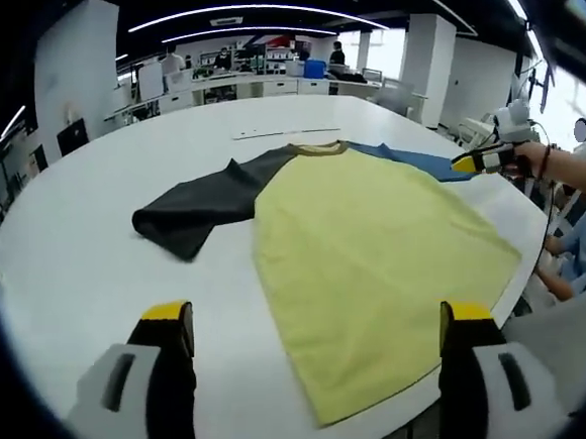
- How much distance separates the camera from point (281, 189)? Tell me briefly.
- About 0.309 metres.
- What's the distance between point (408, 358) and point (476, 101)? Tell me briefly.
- Just about 5.411 metres.
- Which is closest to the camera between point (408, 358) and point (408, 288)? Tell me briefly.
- point (408, 358)
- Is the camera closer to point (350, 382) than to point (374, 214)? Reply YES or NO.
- YES.
